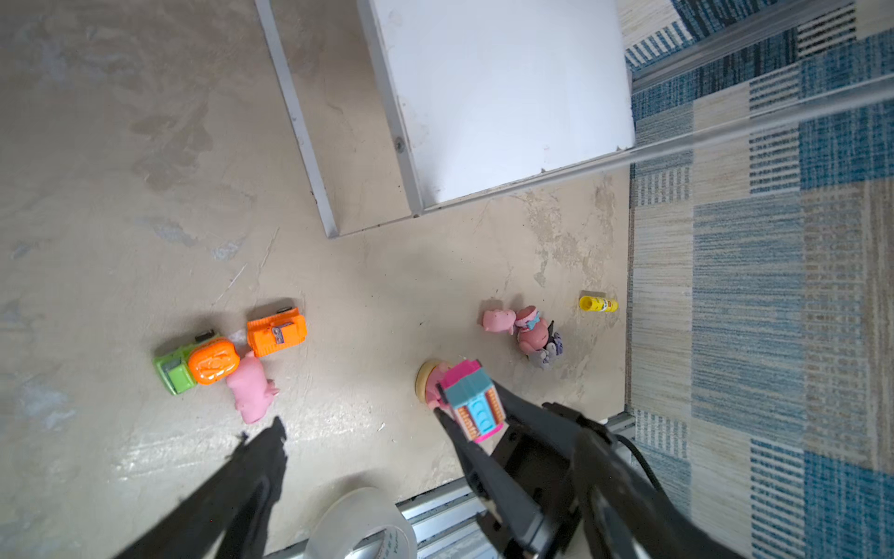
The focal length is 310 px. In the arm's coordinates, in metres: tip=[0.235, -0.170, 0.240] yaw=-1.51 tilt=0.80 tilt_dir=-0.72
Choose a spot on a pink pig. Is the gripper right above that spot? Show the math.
Pink pig: pixel (252, 387)
Going straight down, the gripper lands at: (279, 350)
Offset right in the image: about -0.020 m
Offset up in the image: about -0.024 m
Image right, in the arm's axes = (cos(yaw), sin(yaw)) = (cos(-1.51), sin(-1.51)) = (0.061, -0.998)
Image up, in the arm's axes = (-sin(yaw), cos(yaw)) = (0.998, 0.061)
Move = offset right * image right + offset up * image up = -0.020 * (0.061, -0.998) + (-0.024) * (0.998, 0.061) = (-0.025, 0.018) m
Target = tip + move = (0.235, -0.170) + (-0.025, 0.018) = (0.210, -0.152) m
Length of the move = sqrt((-0.025)^2 + 0.018^2) = 0.031 m
Lined up (within 0.02 m)? 0.031 >= 0.02, so no
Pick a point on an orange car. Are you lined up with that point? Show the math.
Orange car: pixel (276, 331)
Going straight down, the gripper lands at: (279, 350)
Offset right in the image: about -0.005 m
Offset up in the image: about 0.015 m
Image right, in the arm's axes = (cos(yaw), sin(yaw)) = (cos(-1.51), sin(-1.51)) = (0.061, -0.998)
Image up, in the arm's axes = (-sin(yaw), cos(yaw)) = (0.998, 0.061)
Move = offset right * image right + offset up * image up = -0.005 * (0.061, -0.998) + 0.015 * (0.998, 0.061) = (0.015, 0.006) m
Target = tip + move = (0.235, -0.170) + (0.015, 0.006) = (0.250, -0.164) m
Length of the move = sqrt(0.015^2 + 0.006^2) = 0.016 m
Lined up (within 0.02 m)? 0.016 < 0.02, so yes
